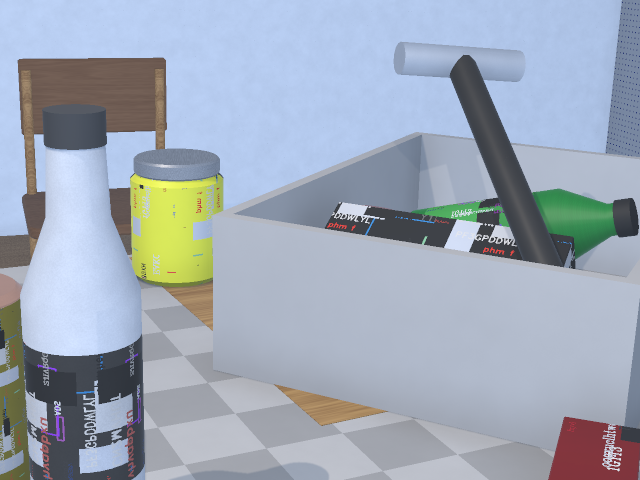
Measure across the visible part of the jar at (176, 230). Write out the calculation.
True size ≈ 13.0 cm
Opposite edges: (176, 149), (176, 286)
Size in pixels = 286 − 149 = 137 px
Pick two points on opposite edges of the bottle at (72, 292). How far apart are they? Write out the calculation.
True size ≈ 5.8 cm
Opposite edges: (20, 294), (140, 291)
Size in pixels = √((140 − 20)² + (294 − 291)²) = 120 px
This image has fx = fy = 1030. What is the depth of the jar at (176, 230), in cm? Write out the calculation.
Distance = focal length × true size ÷ size in pixels = 1030 × 13.0 ÷ 137 = 97.7 cm
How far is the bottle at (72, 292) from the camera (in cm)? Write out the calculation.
Distance = focal length × true size ÷ size in pixels = 1030 × 5.8 ÷ 120 = 49.8 cm
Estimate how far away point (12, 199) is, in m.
4.19
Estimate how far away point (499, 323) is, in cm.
66.2
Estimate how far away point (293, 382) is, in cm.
74.5
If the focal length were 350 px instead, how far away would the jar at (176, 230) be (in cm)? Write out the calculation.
Distance = focal length × true size ÷ size in pixels = 350 × 13.0 ÷ 137 = 33.2 cm
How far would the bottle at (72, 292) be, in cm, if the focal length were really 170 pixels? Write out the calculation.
Distance = focal length × true size ÷ size in pixels = 170 × 5.8 ÷ 120 = 8.2 cm
